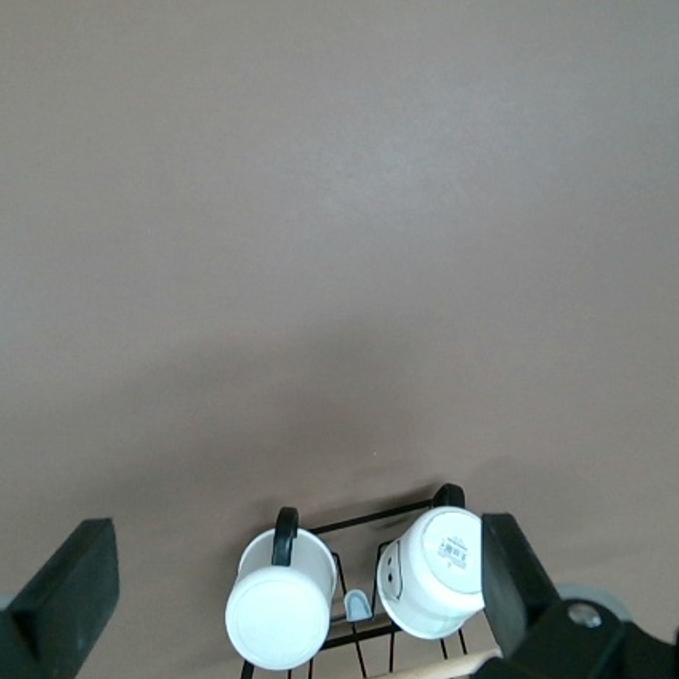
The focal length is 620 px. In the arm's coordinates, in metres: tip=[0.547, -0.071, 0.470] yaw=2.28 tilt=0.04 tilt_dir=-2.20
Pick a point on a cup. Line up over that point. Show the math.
Cup: at (430, 569)
Going straight down, the gripper lands at: (330, 323)
Offset right in the image ≈ 0.083 m
Offset up in the image ≈ -0.195 m
Image right, in the arm's axes = (cos(yaw), sin(yaw)) = (cos(2.28), sin(2.28)) = (-0.651, 0.759)
Image up, in the arm's axes = (-sin(yaw), cos(yaw)) = (-0.759, -0.651)
Move = offset right * image right + offset up * image up = 0.083 * (-0.651, 0.759) + (-0.195) * (-0.759, -0.651) = (0.094, 0.190) m
Goal = tip + move = (0.547, -0.071) + (0.094, 0.190) = (0.641, 0.119) m
Distance to move = sqrt(0.094^2 + 0.190^2) = 0.212 m
Lined up before moving (within 0.02 m)? 0.212 >= 0.02, so no
